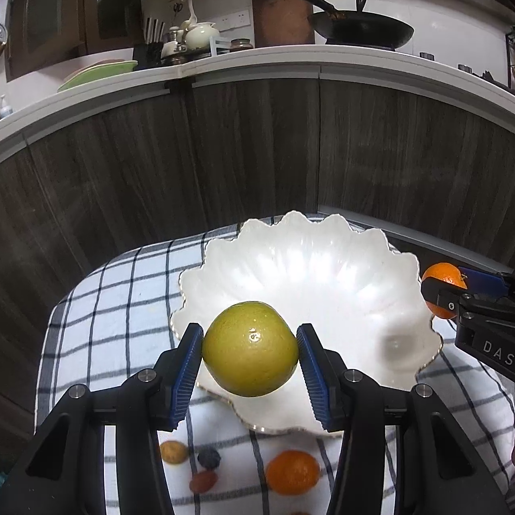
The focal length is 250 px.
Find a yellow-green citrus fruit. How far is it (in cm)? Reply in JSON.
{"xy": [250, 348], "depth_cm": 9.5}
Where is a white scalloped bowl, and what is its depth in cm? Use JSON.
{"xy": [316, 262], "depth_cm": 33.6}
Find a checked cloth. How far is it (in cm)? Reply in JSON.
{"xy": [112, 298], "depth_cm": 33.5}
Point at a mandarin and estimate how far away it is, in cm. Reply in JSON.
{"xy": [443, 276], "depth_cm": 14.3}
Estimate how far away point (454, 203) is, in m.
0.380
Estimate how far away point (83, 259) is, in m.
0.474
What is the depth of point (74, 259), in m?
0.451
